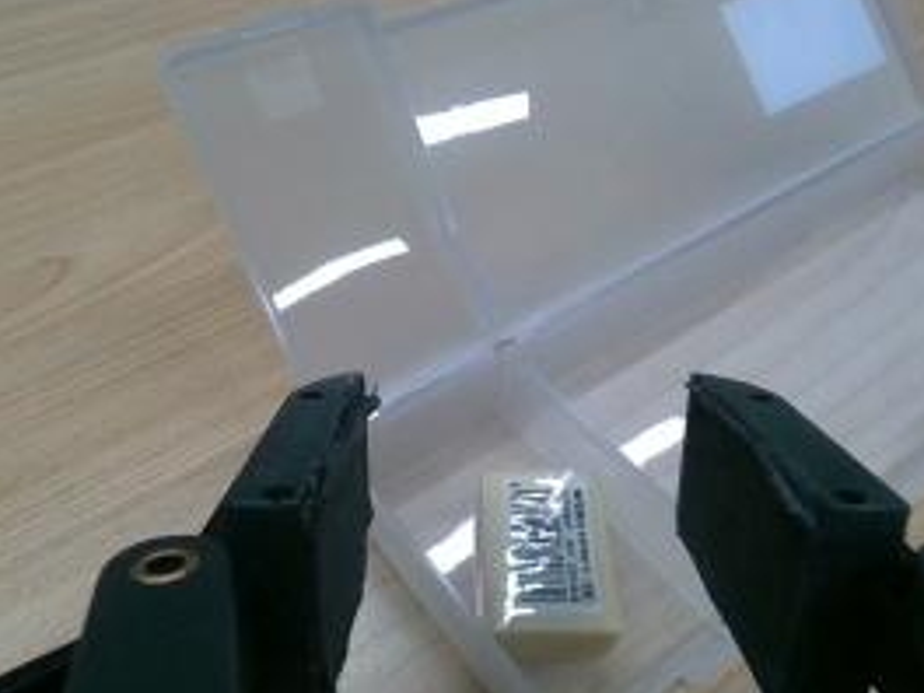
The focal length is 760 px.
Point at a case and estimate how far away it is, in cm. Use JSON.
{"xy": [831, 302], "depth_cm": 20.0}
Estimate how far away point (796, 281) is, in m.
0.204
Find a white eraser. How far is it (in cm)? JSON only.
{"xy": [551, 561], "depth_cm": 13.5}
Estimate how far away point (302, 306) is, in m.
0.139
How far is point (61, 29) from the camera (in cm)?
28.9
